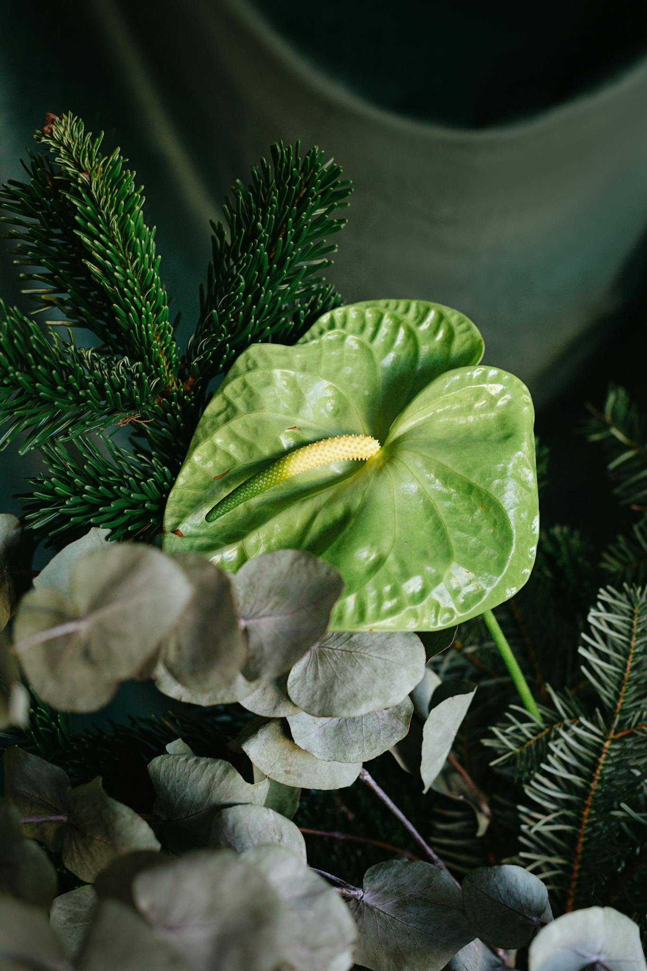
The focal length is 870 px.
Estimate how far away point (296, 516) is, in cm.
28.2
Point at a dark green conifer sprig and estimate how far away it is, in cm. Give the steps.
Position in the image: (269, 258)
Edge pixels: (205, 385), (319, 151)
Size in the image = √((319 - 205)² + (385 - 151)²) = 260 px
True size ≈ 9.4 cm
Distance = focal length × true size / size in the image = 870 × 9.4 / 260 = 31.5 cm
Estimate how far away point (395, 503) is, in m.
0.28
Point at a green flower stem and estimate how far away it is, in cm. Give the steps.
Position in the image: (511, 664)
Edge pixels: (486, 610), (538, 720)
Size in the image = √((538 - 486)² + (720 - 610)²) = 122 px
True size ≈ 4.6 cm
Distance = focal length × true size / size in the image = 870 × 4.6 / 122 = 32.8 cm
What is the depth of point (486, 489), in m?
0.28
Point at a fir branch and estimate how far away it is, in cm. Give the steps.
Position in the image: (115, 242)
Edge pixels: (67, 114), (172, 386)
Size in the image = √((172 - 67)² + (386 - 114)²) = 292 px
True size ≈ 9.6 cm
Distance = focal length × true size / size in the image = 870 × 9.6 / 292 = 28.6 cm
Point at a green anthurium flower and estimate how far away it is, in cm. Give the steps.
Position in the image: (376, 466)
Edge pixels: (196, 434), (536, 495)
Size in the image = √((536 - 196)² + (495 - 434)²) = 345 px
True size ≈ 11.3 cm
Distance = focal length × true size / size in the image = 870 × 11.3 / 345 = 28.5 cm
